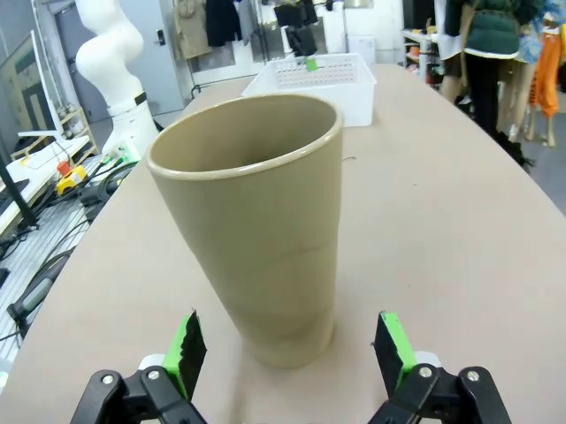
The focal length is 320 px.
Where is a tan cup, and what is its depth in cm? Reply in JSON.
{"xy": [246, 171], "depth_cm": 10.1}
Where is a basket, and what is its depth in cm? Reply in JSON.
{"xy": [342, 70], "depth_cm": 65.7}
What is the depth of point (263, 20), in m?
3.20
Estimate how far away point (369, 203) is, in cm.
33.6
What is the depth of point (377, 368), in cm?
19.5
